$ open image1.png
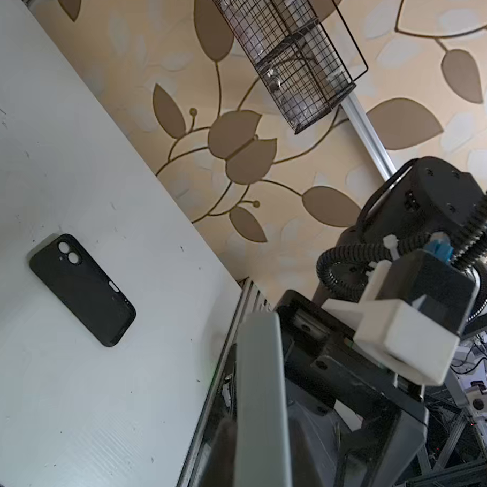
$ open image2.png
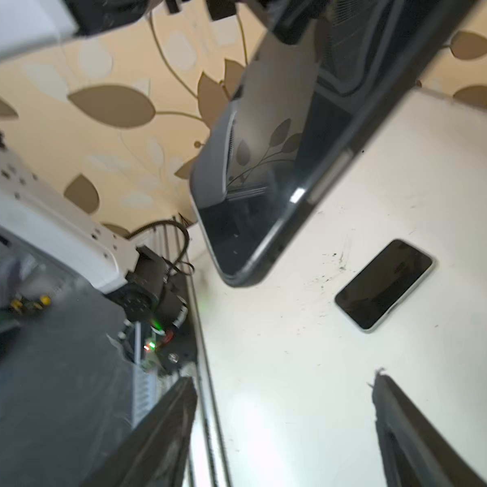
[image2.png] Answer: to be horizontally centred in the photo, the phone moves left.
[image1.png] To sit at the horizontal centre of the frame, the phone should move right.
